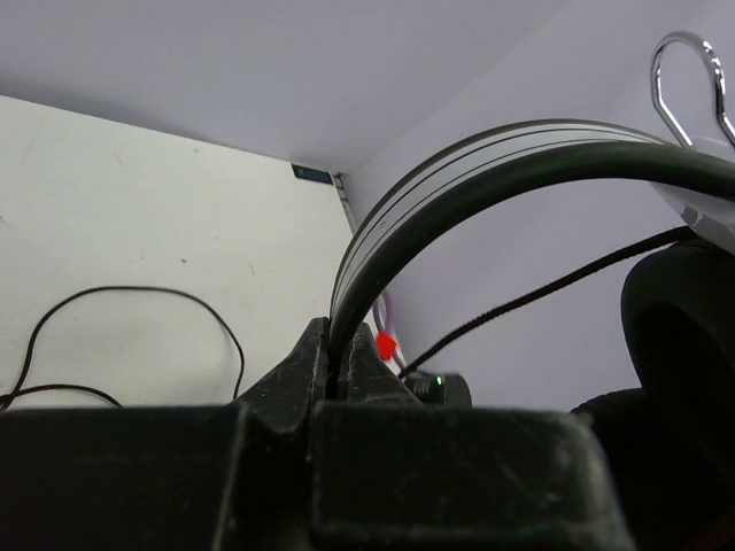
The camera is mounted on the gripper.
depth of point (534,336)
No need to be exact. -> 78 centimeters or so.
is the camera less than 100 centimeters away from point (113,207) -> Yes.
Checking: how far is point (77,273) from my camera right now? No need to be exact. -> Its depth is about 52 centimeters.
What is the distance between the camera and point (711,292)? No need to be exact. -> 13 centimeters, roughly.
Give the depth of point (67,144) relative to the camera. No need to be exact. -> 57 centimeters or so.
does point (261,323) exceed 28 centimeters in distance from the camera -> Yes.
